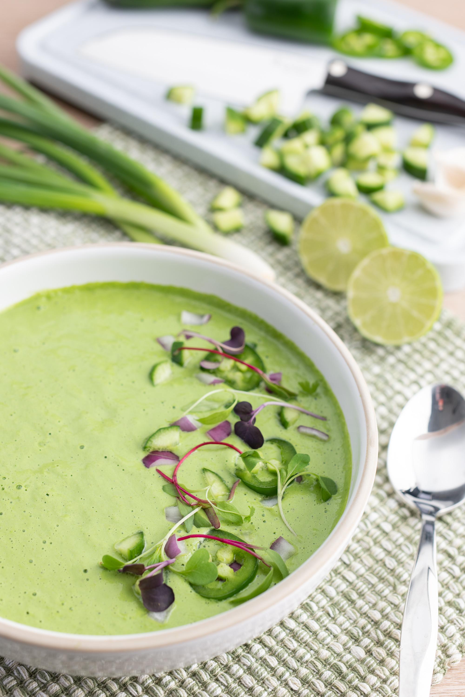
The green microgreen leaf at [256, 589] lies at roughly 36.1 centimeters from the camera.
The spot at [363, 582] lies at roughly 40.9 centimeters from the camera.
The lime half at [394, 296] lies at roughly 49.6 centimeters from the camera.
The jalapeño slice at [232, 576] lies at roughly 36.9 centimeters from the camera.
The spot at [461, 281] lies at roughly 55.3 centimeters from the camera.
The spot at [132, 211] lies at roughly 54.4 centimeters from the camera.
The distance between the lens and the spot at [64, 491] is 39.2 centimeters.
